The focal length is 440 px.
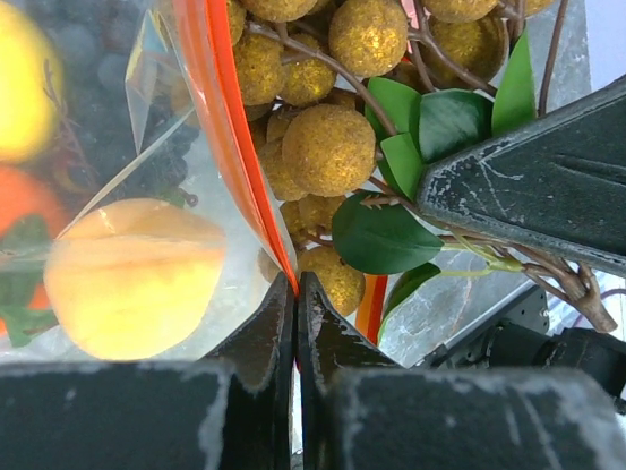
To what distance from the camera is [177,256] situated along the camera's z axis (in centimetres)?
25.5

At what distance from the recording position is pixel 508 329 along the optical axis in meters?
0.507

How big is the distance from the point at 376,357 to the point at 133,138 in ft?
0.840

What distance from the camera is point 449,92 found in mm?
121

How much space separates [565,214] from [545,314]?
20.77 inches

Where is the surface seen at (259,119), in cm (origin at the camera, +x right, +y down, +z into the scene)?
(-1.8, -3.9, 14.8)

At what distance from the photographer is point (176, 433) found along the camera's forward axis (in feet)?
0.100

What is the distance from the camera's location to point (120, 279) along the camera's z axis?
245 millimetres

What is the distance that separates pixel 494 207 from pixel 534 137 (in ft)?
0.066

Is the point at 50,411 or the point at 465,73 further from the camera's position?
the point at 465,73

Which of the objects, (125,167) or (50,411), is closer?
(50,411)

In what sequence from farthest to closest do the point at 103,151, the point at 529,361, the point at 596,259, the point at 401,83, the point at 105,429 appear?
the point at 529,361, the point at 103,151, the point at 401,83, the point at 596,259, the point at 105,429

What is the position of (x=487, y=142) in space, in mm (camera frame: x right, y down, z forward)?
(45, -24, 115)

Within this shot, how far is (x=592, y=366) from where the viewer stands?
408 mm

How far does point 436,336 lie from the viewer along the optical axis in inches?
18.74

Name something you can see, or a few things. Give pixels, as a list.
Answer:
- zipper [212, 100]
- zip-top bag [149, 65]

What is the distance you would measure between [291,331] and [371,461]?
0.071 metres

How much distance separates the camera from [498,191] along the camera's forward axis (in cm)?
11.5
